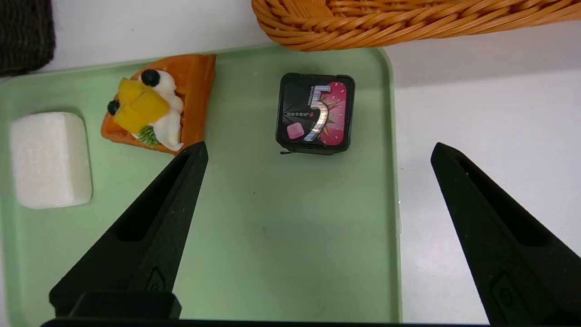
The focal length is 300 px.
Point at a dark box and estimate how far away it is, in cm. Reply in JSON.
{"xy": [315, 114], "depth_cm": 16.3}
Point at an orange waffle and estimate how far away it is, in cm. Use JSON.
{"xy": [154, 106], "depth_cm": 21.3}
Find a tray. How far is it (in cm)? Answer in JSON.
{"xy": [272, 227], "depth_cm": 25.7}
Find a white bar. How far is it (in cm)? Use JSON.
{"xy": [47, 159], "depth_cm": 26.4}
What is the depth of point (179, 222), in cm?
9.9
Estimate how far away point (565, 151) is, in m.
0.22
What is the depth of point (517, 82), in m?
0.23
